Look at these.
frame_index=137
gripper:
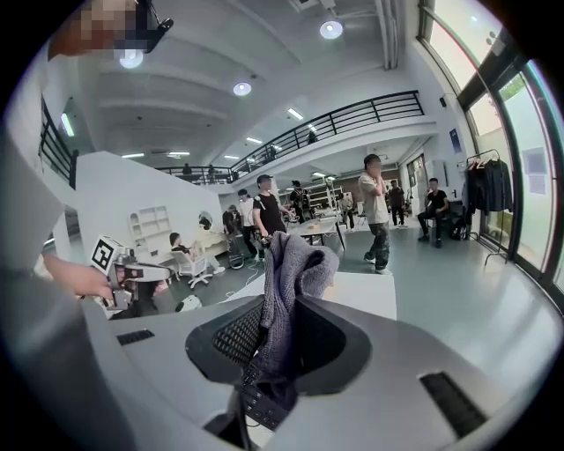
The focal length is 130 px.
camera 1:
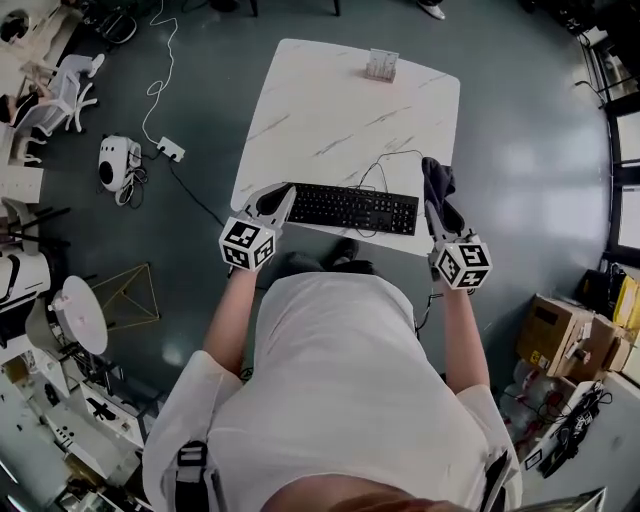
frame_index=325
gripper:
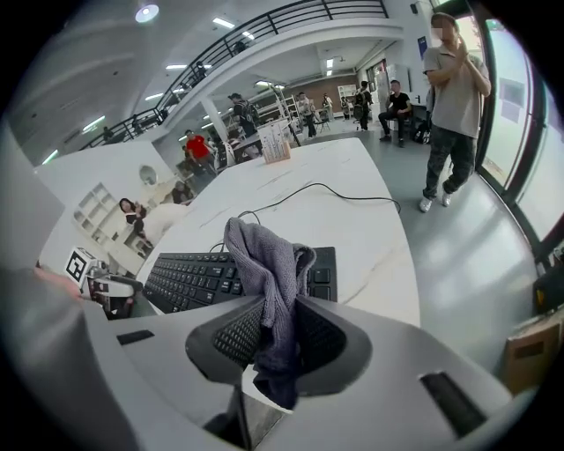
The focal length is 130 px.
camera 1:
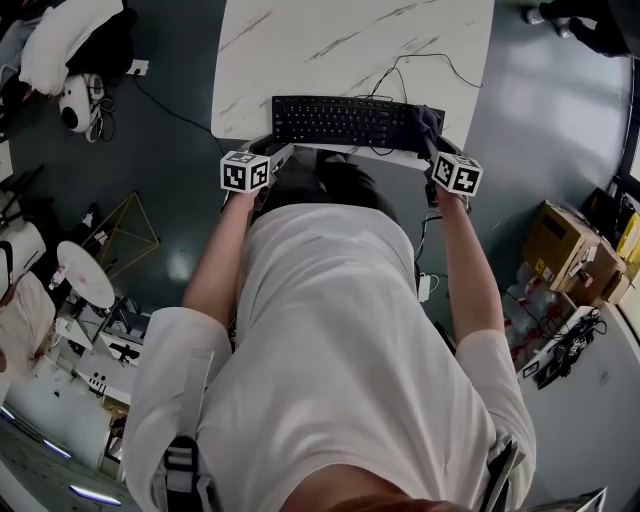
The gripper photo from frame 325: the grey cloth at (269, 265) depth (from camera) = 0.11 meters
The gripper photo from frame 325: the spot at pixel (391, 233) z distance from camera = 0.15 meters
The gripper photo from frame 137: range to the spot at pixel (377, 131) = 2.49 meters
